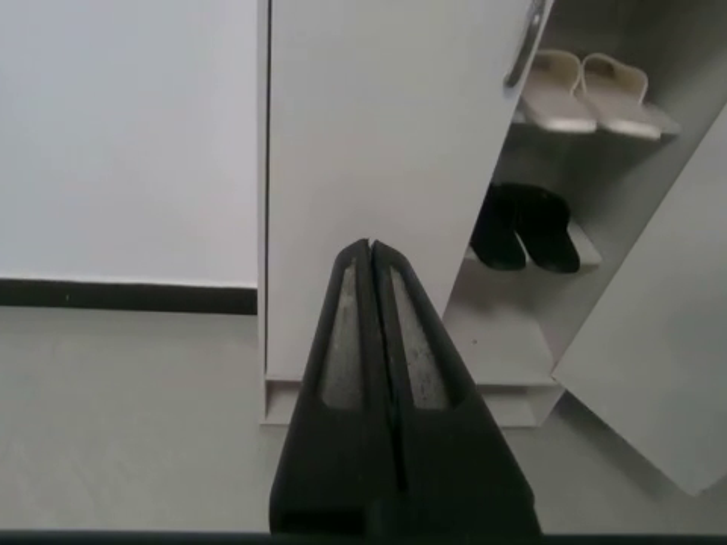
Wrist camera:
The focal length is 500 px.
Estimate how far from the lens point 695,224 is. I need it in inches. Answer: 20.9 inches or so.
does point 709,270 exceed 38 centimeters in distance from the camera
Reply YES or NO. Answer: YES
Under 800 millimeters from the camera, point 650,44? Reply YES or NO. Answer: YES
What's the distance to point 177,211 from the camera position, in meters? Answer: Maybe 0.750 meters.
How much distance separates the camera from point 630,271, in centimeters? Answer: Approximately 59.7 centimeters.
